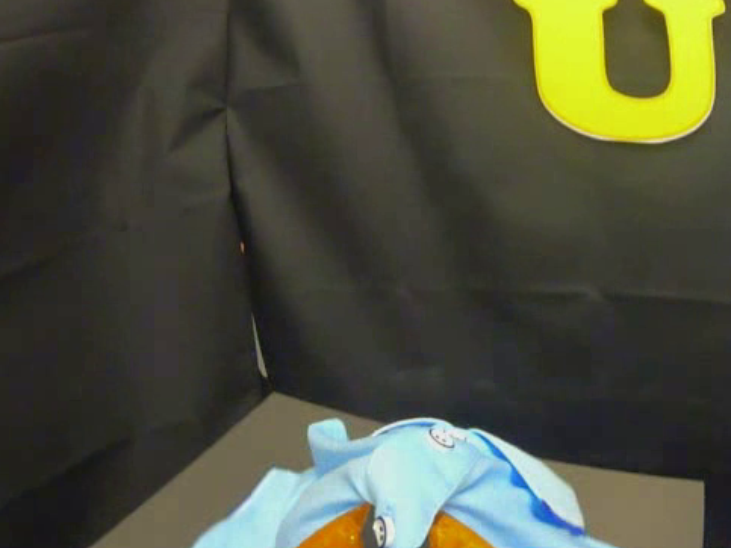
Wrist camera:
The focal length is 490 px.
measured distance the surface at (553, 353) to the surface at (6, 423)	35in
camera proximity the surface at (6, 423) vs the surface at (353, 380)	the surface at (6, 423)
Euclidean the surface at (353, 380)–the surface at (662, 350)	21in
